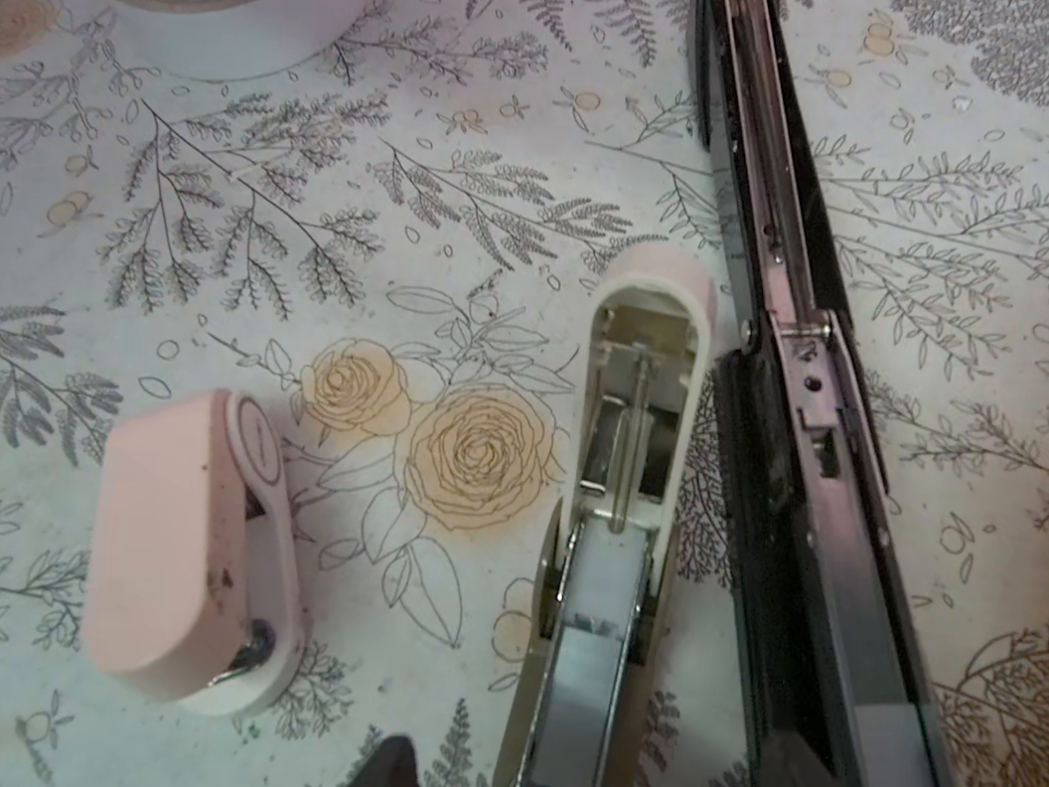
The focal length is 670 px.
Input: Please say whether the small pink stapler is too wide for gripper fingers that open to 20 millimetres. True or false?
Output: true
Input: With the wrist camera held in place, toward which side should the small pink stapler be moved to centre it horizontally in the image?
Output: right
